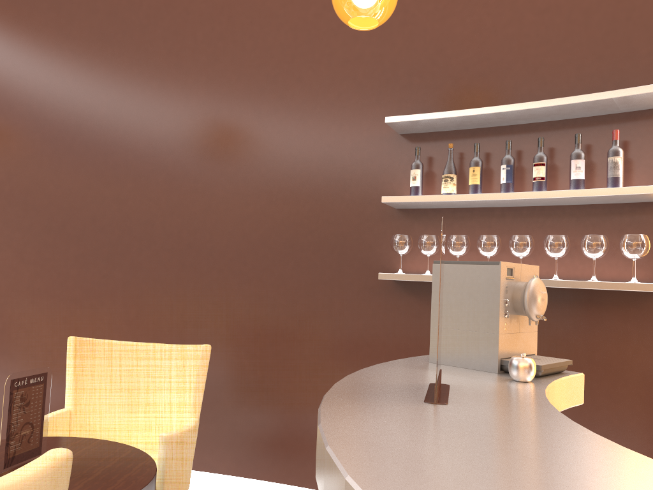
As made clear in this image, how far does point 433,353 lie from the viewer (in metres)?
1.87

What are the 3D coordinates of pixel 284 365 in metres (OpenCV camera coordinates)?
(-0.26, 0.75, 3.52)

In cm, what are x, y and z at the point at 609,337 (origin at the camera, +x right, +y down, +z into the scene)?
(136, 44, 271)

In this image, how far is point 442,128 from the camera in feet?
10.5

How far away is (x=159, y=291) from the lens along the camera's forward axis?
376 cm

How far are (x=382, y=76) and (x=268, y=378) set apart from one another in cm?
199

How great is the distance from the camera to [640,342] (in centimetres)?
264

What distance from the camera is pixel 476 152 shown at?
301 cm

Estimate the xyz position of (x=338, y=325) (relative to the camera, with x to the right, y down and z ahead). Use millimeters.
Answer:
(75, 488, 3418)

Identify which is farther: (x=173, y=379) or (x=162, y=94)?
(x=162, y=94)

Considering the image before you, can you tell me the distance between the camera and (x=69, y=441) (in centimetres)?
222

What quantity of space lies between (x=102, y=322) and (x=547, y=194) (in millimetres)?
2890

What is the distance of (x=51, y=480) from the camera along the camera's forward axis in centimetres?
101

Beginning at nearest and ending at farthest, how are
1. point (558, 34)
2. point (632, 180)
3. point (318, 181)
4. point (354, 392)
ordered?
point (354, 392) < point (632, 180) < point (558, 34) < point (318, 181)

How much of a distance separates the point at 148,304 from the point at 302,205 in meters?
1.23

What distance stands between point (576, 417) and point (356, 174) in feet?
5.84

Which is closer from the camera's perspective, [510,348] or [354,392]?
[354,392]

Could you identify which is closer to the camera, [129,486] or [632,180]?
[129,486]

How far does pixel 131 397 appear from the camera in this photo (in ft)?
9.51

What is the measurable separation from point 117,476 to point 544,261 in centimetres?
220

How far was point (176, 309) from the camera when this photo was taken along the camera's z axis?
373cm

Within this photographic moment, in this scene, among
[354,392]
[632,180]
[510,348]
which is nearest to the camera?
[354,392]

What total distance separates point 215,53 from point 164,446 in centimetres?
257
